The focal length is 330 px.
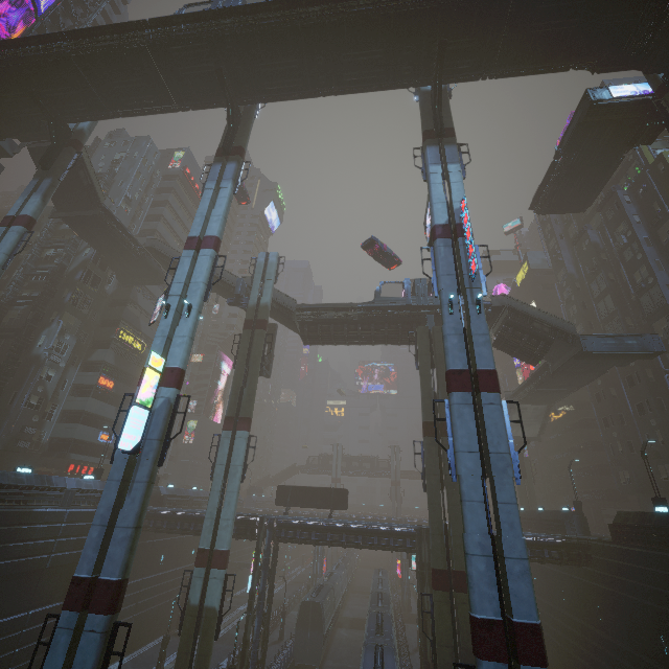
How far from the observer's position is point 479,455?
1365 centimetres

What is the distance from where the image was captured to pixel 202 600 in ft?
70.3

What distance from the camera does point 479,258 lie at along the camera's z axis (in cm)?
1842

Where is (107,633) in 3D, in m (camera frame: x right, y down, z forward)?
(-8.57, 11.28, 12.60)

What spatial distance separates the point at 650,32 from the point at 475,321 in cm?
2245

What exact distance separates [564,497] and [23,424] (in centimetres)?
7069

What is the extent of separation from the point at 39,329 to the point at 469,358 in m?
42.5

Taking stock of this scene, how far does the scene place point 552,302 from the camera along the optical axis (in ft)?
186

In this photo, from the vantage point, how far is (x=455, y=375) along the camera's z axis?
50.0 feet

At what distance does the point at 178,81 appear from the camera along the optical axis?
25.3m

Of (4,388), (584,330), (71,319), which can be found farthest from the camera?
(584,330)

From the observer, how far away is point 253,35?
2255 centimetres

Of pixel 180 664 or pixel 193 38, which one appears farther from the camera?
pixel 193 38

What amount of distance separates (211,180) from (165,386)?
1543 centimetres

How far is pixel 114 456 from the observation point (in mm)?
15539

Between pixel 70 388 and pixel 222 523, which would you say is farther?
pixel 70 388

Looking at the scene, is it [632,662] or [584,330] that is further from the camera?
[584,330]

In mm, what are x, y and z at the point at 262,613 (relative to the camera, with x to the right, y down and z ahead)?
(-5770, 22447, 26953)

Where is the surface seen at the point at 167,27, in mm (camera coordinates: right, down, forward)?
(-11394, -20966, 22859)

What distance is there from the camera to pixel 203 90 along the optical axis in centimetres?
2580

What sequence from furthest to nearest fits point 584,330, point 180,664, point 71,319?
1. point 584,330
2. point 71,319
3. point 180,664

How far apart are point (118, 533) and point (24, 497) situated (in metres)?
14.4

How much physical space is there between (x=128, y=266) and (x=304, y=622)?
43680 mm
